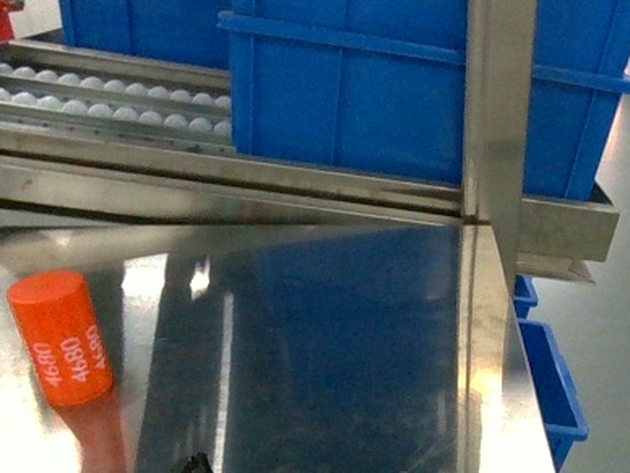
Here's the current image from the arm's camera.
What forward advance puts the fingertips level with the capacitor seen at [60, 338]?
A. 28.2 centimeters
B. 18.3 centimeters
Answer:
A
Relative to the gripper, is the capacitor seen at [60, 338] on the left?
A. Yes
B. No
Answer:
A
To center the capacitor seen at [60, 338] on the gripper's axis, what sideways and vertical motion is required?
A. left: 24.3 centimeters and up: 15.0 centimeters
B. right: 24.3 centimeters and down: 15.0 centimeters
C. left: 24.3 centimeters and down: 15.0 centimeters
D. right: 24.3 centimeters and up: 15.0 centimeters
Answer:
C
